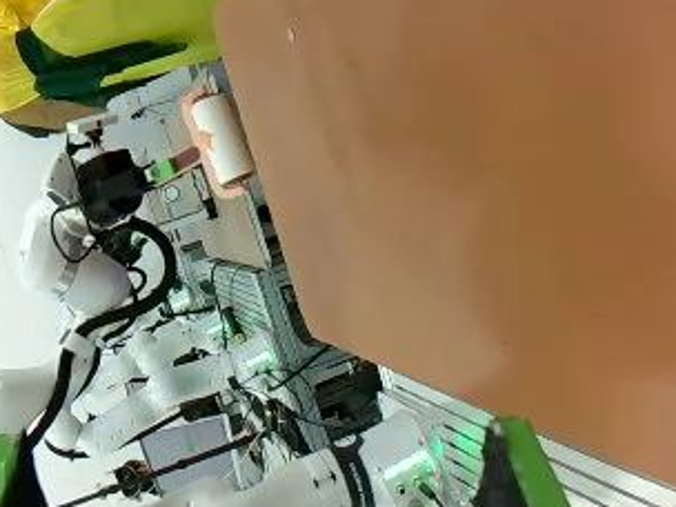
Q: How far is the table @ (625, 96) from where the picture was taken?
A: Somewhere near 0.466 metres.
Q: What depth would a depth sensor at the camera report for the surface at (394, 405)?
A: The depth is 1.364 metres.
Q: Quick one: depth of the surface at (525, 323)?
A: I'd say 0.677 metres.
